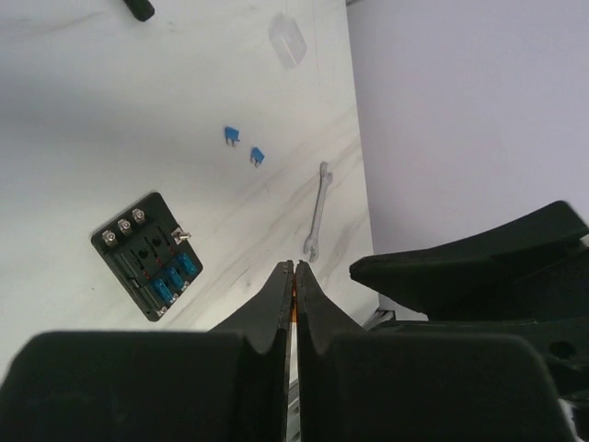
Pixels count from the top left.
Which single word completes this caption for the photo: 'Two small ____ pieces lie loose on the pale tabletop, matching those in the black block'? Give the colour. Blue
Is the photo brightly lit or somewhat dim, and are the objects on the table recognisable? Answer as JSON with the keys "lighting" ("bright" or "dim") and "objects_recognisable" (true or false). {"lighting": "dim", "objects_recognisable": true}
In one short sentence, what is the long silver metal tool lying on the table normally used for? It is used for gripping and turning nuts and bolts.
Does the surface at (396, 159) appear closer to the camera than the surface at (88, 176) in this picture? Nope
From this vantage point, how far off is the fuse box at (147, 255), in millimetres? 273 mm
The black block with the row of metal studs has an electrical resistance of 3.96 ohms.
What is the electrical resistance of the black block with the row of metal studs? 3.96 ohms
